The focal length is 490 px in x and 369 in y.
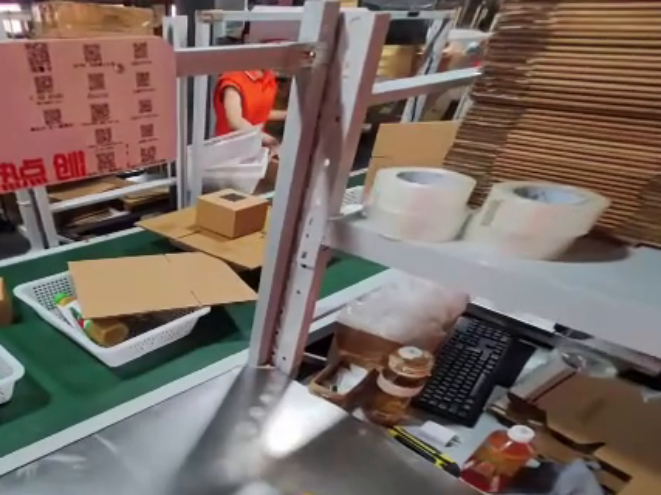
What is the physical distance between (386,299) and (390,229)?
412 mm

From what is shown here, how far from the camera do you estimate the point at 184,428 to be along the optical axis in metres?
0.85

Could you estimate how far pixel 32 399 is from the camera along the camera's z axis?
85.5cm

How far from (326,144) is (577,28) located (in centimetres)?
31.1

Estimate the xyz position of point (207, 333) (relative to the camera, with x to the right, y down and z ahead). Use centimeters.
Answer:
(-29.0, 27.2, 113.9)

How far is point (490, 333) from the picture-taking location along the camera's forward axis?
1.43 meters

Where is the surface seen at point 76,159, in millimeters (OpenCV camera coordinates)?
(-249, -119, 465)

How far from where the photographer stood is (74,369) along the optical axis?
952mm

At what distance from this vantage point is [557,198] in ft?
2.54

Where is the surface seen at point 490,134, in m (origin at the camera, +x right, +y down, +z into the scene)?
(0.211, -0.203, 0.852)

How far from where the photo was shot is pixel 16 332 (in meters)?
1.08

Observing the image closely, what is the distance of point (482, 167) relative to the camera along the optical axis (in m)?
0.88

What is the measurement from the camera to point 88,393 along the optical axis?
917mm

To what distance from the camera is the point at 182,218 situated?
1.69 meters
